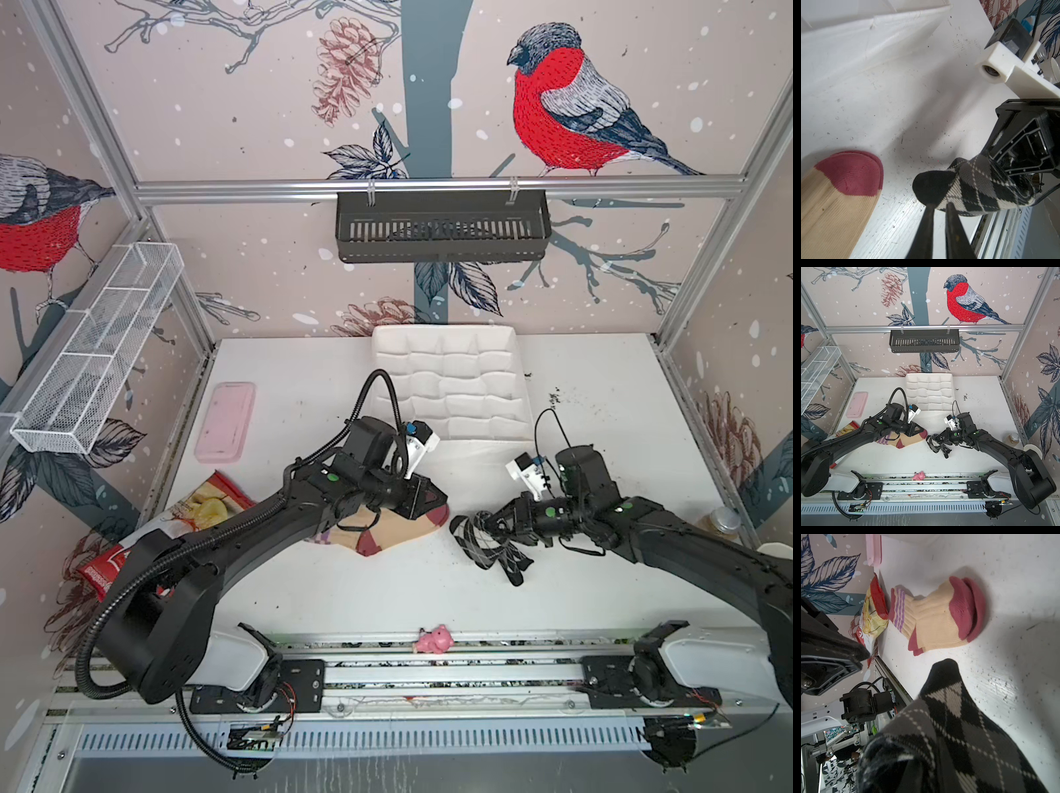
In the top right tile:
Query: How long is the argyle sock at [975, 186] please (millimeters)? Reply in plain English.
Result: Taking its longest dimension, the argyle sock at [975, 186] measures about 112 millimetres.
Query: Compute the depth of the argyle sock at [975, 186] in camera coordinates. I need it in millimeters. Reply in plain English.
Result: The camera's distance to the argyle sock at [975, 186] comes out to 131 millimetres.
